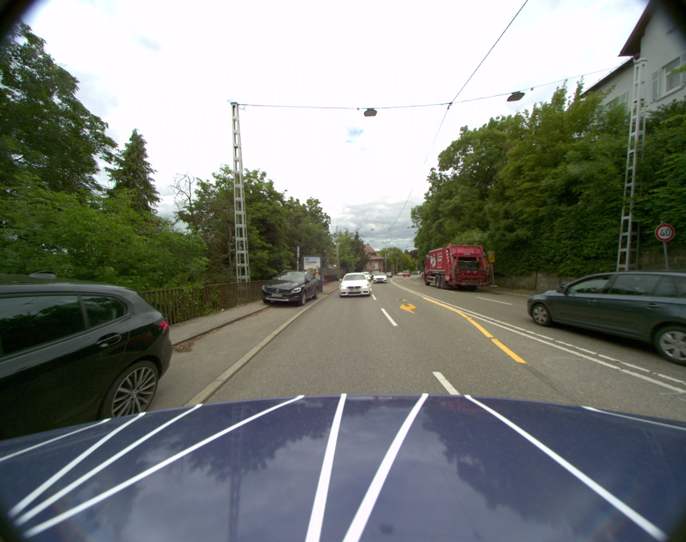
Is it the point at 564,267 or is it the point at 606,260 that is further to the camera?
the point at 564,267

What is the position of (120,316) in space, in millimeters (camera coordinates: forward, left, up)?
(2474, 2304, -440)

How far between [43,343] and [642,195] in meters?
16.7

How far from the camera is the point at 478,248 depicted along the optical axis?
17.2 meters

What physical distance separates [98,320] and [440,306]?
10.5m

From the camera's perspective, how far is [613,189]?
9.89 metres

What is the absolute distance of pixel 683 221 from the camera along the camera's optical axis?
812 cm

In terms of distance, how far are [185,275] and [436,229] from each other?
28.4 metres

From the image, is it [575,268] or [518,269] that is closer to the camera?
[575,268]

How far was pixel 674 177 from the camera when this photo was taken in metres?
8.78

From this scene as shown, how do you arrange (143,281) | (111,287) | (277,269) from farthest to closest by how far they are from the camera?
1. (277,269)
2. (143,281)
3. (111,287)

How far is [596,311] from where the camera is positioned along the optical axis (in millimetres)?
4821

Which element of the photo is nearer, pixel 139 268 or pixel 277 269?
pixel 139 268

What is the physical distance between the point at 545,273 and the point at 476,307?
7926 mm

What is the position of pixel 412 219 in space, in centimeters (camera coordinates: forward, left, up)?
(4830, -1359, 1077)

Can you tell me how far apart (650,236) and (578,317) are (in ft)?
24.4

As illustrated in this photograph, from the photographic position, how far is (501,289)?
60.7 ft

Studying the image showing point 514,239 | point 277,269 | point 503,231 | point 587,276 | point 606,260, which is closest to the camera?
point 606,260

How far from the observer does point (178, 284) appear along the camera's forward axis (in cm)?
946

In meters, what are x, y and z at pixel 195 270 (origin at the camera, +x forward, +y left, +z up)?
(9.80, 6.06, 0.13)

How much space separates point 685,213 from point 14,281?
2071 centimetres

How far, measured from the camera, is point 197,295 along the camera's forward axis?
7.48m

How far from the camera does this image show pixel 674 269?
8.52 m
